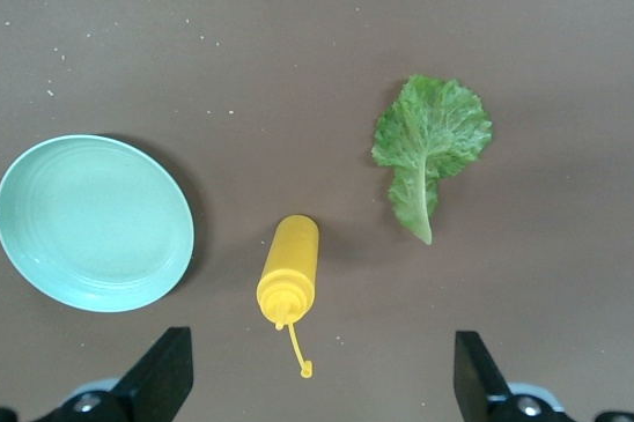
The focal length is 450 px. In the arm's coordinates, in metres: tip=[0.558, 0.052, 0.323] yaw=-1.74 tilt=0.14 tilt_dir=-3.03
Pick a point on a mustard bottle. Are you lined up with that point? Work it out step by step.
Mustard bottle: at (286, 290)
Spot straight below the gripper: (331, 158)
Error right in the picture ≈ -0.036 m
Error up in the picture ≈ -0.073 m
Picture right, in the arm's axes = (cos(yaw), sin(yaw)) = (cos(-1.74), sin(-1.74)) = (-0.168, -0.986)
Picture up, in the arm's axes = (-sin(yaw), cos(yaw)) = (0.986, -0.168)
Move = error right × picture right + error up × picture up = -0.036 × (-0.168, -0.986) + (-0.073) × (0.986, -0.168) = (-0.066, 0.048) m
Goal = tip + move = (0.558, 0.052) + (-0.066, 0.048) = (0.492, 0.100) m
Distance to move = √((-0.066)² + 0.048²) = 0.082 m
Lined up (within 0.02 m)? 0.082 ≥ 0.02, so no
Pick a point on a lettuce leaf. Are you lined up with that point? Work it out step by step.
Lettuce leaf: at (432, 132)
Spot straight below the gripper: (331, 158)
Error right in the picture ≈ 0.104 m
Error up in the picture ≈ 0.028 m
Picture right, in the arm's axes = (cos(yaw), sin(yaw)) = (cos(-1.74), sin(-1.74)) = (-0.168, -0.986)
Picture up, in the arm's axes = (-sin(yaw), cos(yaw)) = (0.986, -0.168)
Move = error right × picture right + error up × picture up = 0.104 × (-0.168, -0.986) + 0.028 × (0.986, -0.168) = (0.010, -0.107) m
Goal = tip + move = (0.558, 0.052) + (0.010, -0.107) = (0.568, -0.055) m
Distance to move = √(0.010² + (-0.107)²) = 0.107 m
Lined up (within 0.02 m)? 0.107 ≥ 0.02, so no
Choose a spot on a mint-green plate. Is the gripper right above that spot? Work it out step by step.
Mint-green plate: at (95, 230)
Spot straight below the gripper: (331, 158)
Error right in the picture ≈ -0.257 m
Error up in the picture ≈ -0.073 m
Picture right, in the arm's axes = (cos(yaw), sin(yaw)) = (cos(-1.74), sin(-1.74)) = (-0.168, -0.986)
Picture up, in the arm's axes = (-sin(yaw), cos(yaw)) = (0.986, -0.168)
Move = error right × picture right + error up × picture up = -0.257 × (-0.168, -0.986) + (-0.073) × (0.986, -0.168) = (-0.029, 0.266) m
Goal = tip + move = (0.558, 0.052) + (-0.029, 0.266) = (0.529, 0.318) m
Distance to move = √((-0.029)² + 0.266²) = 0.268 m
Lined up (within 0.02 m)? 0.268 ≥ 0.02, so no
